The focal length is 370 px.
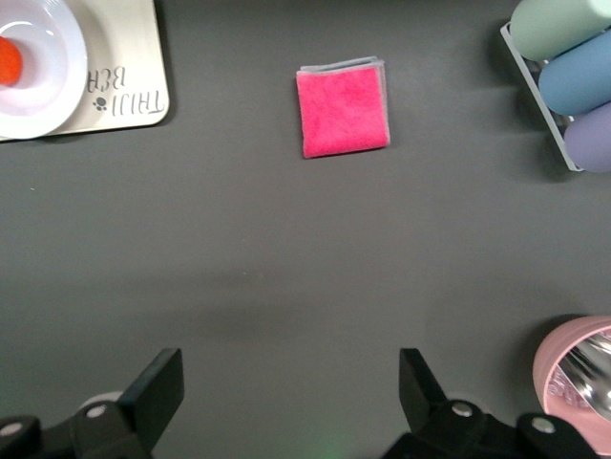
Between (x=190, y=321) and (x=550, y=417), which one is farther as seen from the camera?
(x=190, y=321)

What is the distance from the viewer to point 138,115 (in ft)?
1.773

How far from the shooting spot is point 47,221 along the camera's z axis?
1.913 ft

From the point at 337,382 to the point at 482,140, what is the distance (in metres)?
0.437

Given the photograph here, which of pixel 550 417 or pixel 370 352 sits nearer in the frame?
pixel 550 417

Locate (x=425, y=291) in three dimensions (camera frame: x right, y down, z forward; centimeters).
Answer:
(18.0, 9.3, 56.9)

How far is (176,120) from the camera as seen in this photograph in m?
0.541

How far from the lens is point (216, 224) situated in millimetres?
568

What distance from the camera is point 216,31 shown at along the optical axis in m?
0.514

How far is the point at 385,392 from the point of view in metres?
0.606

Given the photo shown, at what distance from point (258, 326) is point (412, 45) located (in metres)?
0.475

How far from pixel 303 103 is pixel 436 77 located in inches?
7.42

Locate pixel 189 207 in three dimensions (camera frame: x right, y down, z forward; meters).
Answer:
(-0.182, -0.036, 0.565)

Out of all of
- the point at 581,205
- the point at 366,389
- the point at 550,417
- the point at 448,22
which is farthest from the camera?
the point at 366,389

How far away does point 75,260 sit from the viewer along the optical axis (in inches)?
23.31

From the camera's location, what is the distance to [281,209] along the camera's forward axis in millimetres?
557

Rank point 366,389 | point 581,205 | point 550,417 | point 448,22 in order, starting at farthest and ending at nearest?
1. point 366,389
2. point 581,205
3. point 448,22
4. point 550,417

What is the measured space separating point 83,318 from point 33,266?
0.116 m

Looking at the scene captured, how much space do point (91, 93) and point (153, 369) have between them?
54.8 cm

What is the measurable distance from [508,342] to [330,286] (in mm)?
292

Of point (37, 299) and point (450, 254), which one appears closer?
point (450, 254)

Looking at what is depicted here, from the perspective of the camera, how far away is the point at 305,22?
1.657ft

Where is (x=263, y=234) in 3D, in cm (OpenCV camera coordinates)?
(-6.8, 0.6, 56.6)
